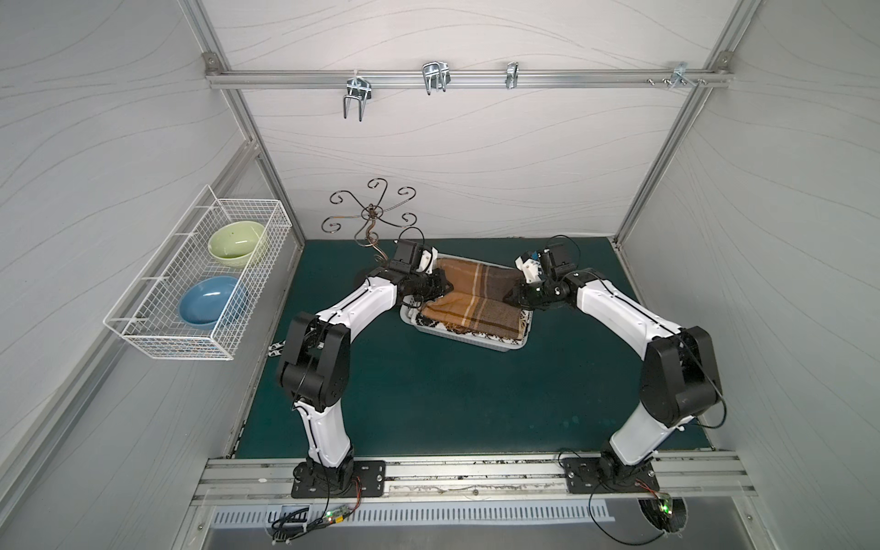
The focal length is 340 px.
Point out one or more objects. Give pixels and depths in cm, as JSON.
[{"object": "double metal hook", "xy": [359, 88], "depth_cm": 79.1}, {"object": "green ceramic bowl", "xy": [231, 244], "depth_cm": 74.9}, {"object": "aluminium base rail", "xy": [541, 480], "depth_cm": 76.4}, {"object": "aluminium top rail", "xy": [715, 78], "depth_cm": 79.6}, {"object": "small metal hook", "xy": [511, 80], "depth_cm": 78.8}, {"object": "blue ceramic bowl", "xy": [214, 302], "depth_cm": 67.7}]
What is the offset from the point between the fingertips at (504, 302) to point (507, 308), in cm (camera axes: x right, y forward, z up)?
0.1, -4.4, -1.2
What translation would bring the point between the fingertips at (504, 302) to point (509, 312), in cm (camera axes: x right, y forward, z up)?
0.4, -5.7, -2.0
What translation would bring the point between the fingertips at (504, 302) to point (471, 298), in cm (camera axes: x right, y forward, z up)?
-8.9, -2.5, 1.2
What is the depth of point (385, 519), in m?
0.708
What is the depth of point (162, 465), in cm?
65.0
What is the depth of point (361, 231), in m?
0.807
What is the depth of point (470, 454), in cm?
78.6
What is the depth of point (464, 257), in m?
1.042
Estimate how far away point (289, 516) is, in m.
0.724
